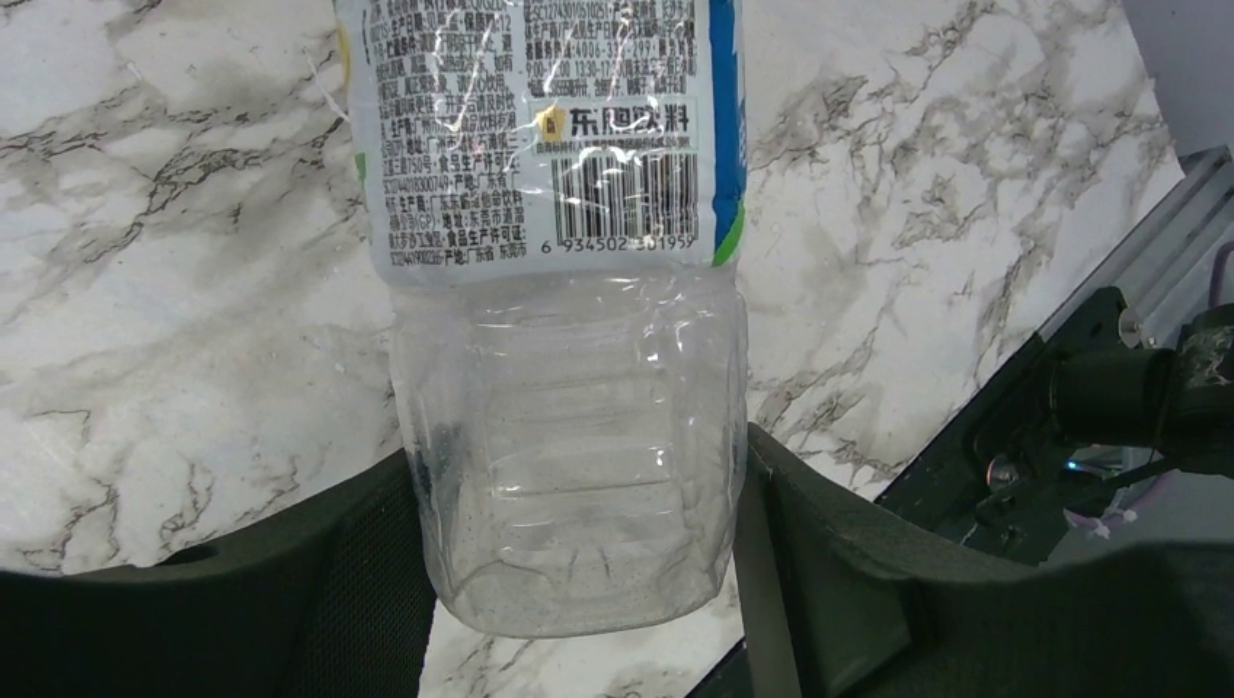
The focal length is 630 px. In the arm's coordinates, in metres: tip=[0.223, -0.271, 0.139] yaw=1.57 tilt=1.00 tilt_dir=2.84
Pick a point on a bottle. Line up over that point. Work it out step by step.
Bottle: at (555, 178)
Where the gripper would land: (591, 435)
Offset right in the picture ≈ -0.028 m
Offset up in the picture ≈ 0.040 m
Picture right, in the arm's axes = (cos(yaw), sin(yaw)) = (cos(1.57), sin(1.57)) = (0.001, 1.000)
Picture up, in the arm's axes = (-sin(yaw), cos(yaw)) = (-1.000, 0.001)
Move = offset right · picture right + offset up · picture up = -0.028 · (0.001, 1.000) + 0.040 · (-1.000, 0.001) = (-0.040, -0.028) m
New position = tip + move = (0.223, -0.271) + (-0.040, -0.028) = (0.183, -0.299) m
Length of the move = √((-0.040)² + (-0.028)²) = 0.049 m
Already lined up (within 0.02 m)? 0.049 ≥ 0.02, so no
